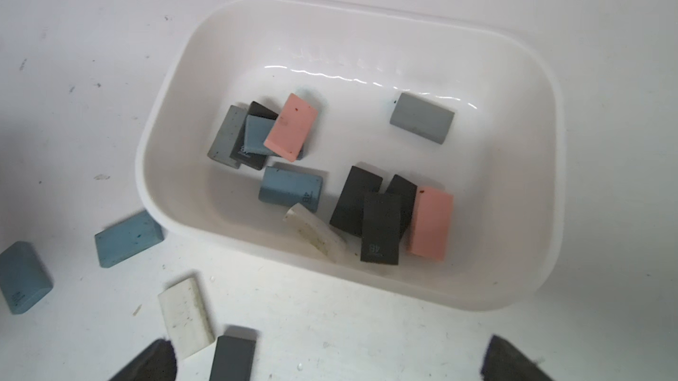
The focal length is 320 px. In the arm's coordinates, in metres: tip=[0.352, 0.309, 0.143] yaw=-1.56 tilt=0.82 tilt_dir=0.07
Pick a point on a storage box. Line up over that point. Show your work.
Storage box: pixel (553, 168)
Spot straight below the gripper: (339, 325)
Offset right in the image: about 0.123 m
Offset up in the image: about 0.081 m
Image right, in the arm's axes = (cos(yaw), sin(yaw)) = (cos(-1.56), sin(-1.56)) = (0.011, -1.000)
Image up, in the arm's axes = (-sin(yaw), cos(yaw)) = (1.000, 0.011)
Move = offset right * image right + offset up * image up = 0.123 * (0.011, -1.000) + 0.081 * (1.000, 0.011) = (0.082, -0.122) m
Target = tip + move = (0.352, 0.309) + (0.082, -0.122) = (0.434, 0.187) m
Distance to move = sqrt(0.082^2 + (-0.122)^2) = 0.147 m
Lined up before the move (within 0.02 m)? 0.147 >= 0.02, so no
